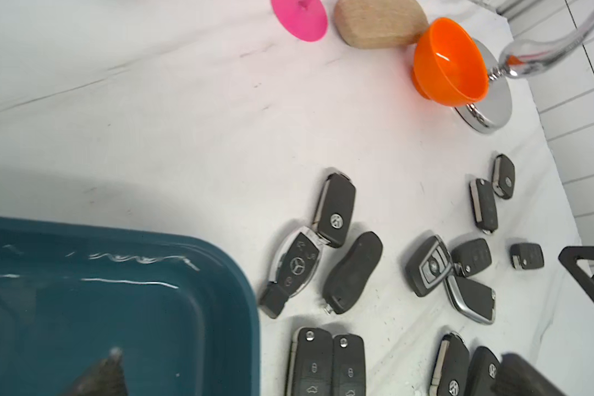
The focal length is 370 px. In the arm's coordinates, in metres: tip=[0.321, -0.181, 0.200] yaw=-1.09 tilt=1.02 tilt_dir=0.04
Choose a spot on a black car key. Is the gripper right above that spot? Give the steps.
Black car key: pixel (307, 389)
Spot straight below the gripper: (138, 349)
Error right in the image ≈ 0.118 m
Error up in the image ≈ -0.028 m
Image right, in the arm's axes = (cos(yaw), sin(yaw)) = (cos(-1.09), sin(-1.09)) = (0.462, -0.887)
Image up, in the arm's axes = (-sin(yaw), cos(yaw)) = (0.887, 0.462)
Move = error right × image right + error up × image up = 0.118 × (0.462, -0.887) + (-0.028) × (0.887, 0.462) = (0.030, -0.118) m
New position = tip + move = (0.321, -0.181) + (0.030, -0.118) = (0.351, -0.299) m
Length of the move = √(0.030² + (-0.118)²) = 0.122 m
Lined up (within 0.02 m)? 0.122 ≥ 0.02, so no
